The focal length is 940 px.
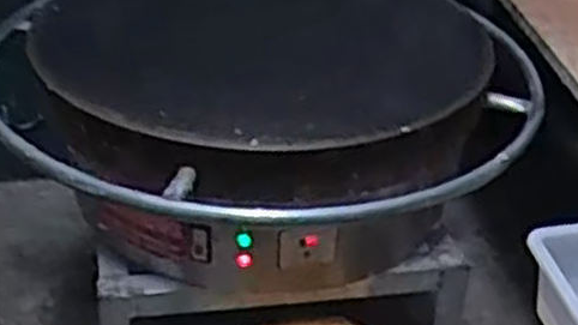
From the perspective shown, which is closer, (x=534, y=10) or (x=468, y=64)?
(x=468, y=64)

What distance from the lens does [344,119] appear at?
3.482 ft

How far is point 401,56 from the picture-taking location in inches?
47.74

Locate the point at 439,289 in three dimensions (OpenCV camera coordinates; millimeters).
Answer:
(195, 165, 1212)

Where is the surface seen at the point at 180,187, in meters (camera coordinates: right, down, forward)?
(-0.116, 0.027, 1.014)

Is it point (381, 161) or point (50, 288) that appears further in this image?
point (50, 288)

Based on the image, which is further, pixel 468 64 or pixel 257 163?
pixel 468 64

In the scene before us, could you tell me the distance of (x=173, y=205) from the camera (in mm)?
989

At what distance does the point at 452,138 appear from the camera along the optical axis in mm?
1095

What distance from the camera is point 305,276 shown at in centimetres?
114.3

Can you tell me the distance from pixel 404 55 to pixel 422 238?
0.772 feet

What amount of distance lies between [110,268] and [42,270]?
0.626 meters

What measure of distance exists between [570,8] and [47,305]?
1.009 m

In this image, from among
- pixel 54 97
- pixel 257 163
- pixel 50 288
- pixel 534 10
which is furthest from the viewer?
pixel 50 288

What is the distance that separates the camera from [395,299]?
1.236 metres

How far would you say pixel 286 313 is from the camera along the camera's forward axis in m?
1.215

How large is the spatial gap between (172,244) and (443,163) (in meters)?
0.342

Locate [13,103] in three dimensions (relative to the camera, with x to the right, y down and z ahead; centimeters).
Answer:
(-45.9, -9.7, 160.6)

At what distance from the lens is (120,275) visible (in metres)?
1.180

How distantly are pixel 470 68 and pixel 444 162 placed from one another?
15.1 cm

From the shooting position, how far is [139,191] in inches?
39.25

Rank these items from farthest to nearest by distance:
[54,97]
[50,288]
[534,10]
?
[50,288] → [534,10] → [54,97]

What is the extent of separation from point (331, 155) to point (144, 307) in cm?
32.6
